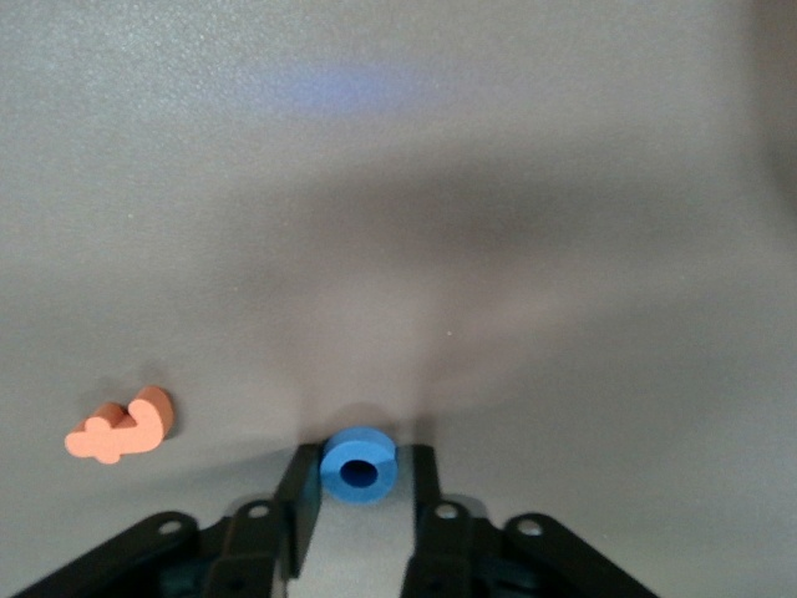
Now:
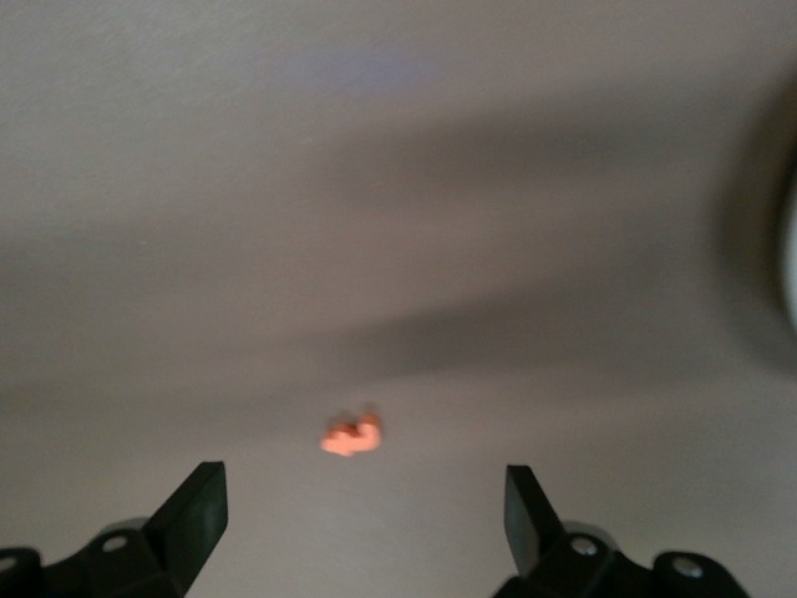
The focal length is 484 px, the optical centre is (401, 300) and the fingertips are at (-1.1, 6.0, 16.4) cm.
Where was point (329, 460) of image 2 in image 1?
[78, 472]
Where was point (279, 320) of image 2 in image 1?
out of view
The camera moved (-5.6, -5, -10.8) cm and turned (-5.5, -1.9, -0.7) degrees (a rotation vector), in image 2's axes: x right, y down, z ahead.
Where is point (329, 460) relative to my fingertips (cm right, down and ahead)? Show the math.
Same point in image 1: (78, 472)
Lens distortion: small
Corrected for the turn = (78, 472) rotated by (5.5, 1.9, 0.7) degrees = (108, 415)
Disparity in x = 108 - 329 = -221 px
Pixels from centre = 108 - 401 = -293 px
Depth = (focal length · move right - pixels from centre · move ahead) / disparity = (484 · (-5.6) - (-293) · (-10.8)) / (-221) = (-2710.4 - 3164.4) / (-221) = -5874.8 / (-221) = 26.6 cm
Right of the camera = (x - centre x) · depth / focal length = (329 - 401) · 26.6 / 484 = -4.0 cm
Down from the camera = (y - centre y) · depth / focal length = (460 - 300) · 26.6 / 484 = 8.8 cm
From the fingertips = (right, down, depth) - fingertips = (-4.0, 8.8, 26.6) - (-1.1, 6.0, 16.4) = (-2.9, 2.8, 10.2) cm
Between the fingers? no
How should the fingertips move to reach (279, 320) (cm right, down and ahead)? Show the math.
Same point in image 1: out of view, so can't triangulate
Depth by eye ≈ 23.6 cm
Right of the camera = (x - centre x) · depth / focal length = (279 - 401) · 23.6 / 484 = -5.9 cm
Down from the camera = (y - centre y) · depth / focal length = (320 - 300) · 23.6 / 484 = 1.0 cm
From the fingertips = (right, down, depth) - fingertips = (-5.9, 1.0, 23.6) - (-1.1, 6.0, 16.4) = (-4.8, -5.0, 7.2) cm
Between the fingers? no
